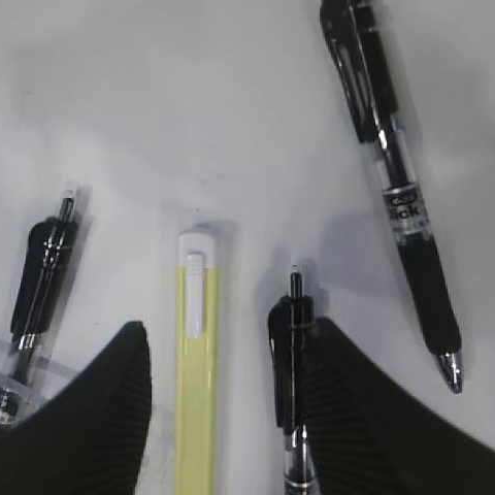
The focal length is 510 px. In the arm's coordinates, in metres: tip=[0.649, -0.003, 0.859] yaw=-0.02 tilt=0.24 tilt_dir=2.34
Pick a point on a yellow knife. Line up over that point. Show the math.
Yellow knife: pixel (198, 382)
Where the gripper would land: (248, 254)
Offset right in the picture ≈ -0.016 m
Offset up in the picture ≈ -0.043 m
Picture right, in the arm's axes = (cos(yaw), sin(yaw)) = (cos(-0.02), sin(-0.02)) = (1.000, -0.020)
Picture up, in the arm's axes = (-sin(yaw), cos(yaw)) = (0.020, 1.000)
Move = offset right * picture right + offset up * picture up = -0.016 * (1.000, -0.020) + (-0.043) * (0.020, 1.000) = (-0.017, -0.043) m
New position = tip + move = (0.649, -0.003) + (-0.017, -0.043) = (0.632, -0.046) m
Length of the move = sqrt((-0.017)^2 + (-0.043)^2) = 0.046 m
Lined up before moving (within 0.02 m)? 0.046 >= 0.02, so no
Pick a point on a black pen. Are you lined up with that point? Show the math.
Black pen: pixel (292, 393)
Where the gripper would land: (248, 254)
Offset right in the picture ≈ 0.017 m
Offset up in the picture ≈ -0.046 m
Picture right, in the arm's axes = (cos(yaw), sin(yaw)) = (cos(-0.02), sin(-0.02)) = (1.000, -0.020)
Picture up, in the arm's axes = (-sin(yaw), cos(yaw)) = (0.020, 1.000)
Move = offset right * picture right + offset up * picture up = 0.017 * (1.000, -0.020) + (-0.046) * (0.020, 1.000) = (0.016, -0.046) m
New position = tip + move = (0.649, -0.003) + (0.016, -0.046) = (0.665, -0.049) m
Length of the move = sqrt(0.016^2 + (-0.046)^2) = 0.049 m
Lined up (within 0.02 m)? 0.049 >= 0.02, so no
